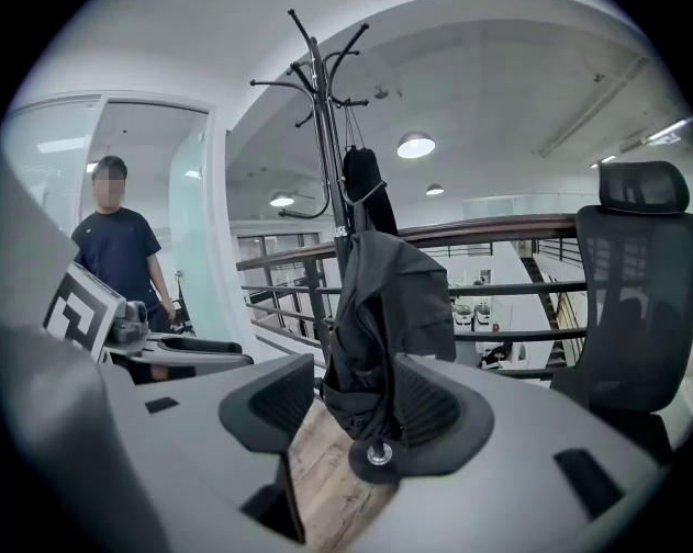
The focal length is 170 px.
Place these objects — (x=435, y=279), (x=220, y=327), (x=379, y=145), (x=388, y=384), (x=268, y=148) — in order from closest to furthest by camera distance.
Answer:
(x=388, y=384) < (x=435, y=279) < (x=220, y=327) < (x=268, y=148) < (x=379, y=145)

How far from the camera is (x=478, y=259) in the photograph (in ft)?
13.834

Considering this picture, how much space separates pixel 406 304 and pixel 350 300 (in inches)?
3.83

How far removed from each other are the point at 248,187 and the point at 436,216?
532.1 cm

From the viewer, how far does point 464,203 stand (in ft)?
13.682

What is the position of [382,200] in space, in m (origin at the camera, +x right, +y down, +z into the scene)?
(0.082, -0.174, 0.354)

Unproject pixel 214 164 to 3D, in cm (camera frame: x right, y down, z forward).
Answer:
(-99.0, -83.4, 91.1)

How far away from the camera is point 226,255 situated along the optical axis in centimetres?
105.1

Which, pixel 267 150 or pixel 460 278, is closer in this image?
pixel 267 150

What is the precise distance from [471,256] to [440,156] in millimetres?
3045

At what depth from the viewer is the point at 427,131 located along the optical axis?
2470 millimetres

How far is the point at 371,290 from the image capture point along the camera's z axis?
215 millimetres

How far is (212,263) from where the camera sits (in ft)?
3.196

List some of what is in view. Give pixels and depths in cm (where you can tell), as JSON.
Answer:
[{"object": "bag", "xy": [383, 307], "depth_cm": 21.4}, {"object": "person", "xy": [118, 249]}]

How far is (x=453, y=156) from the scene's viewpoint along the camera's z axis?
121.62 inches

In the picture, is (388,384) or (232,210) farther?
(232,210)

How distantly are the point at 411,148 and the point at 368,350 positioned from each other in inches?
95.52

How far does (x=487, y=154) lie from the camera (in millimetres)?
2653
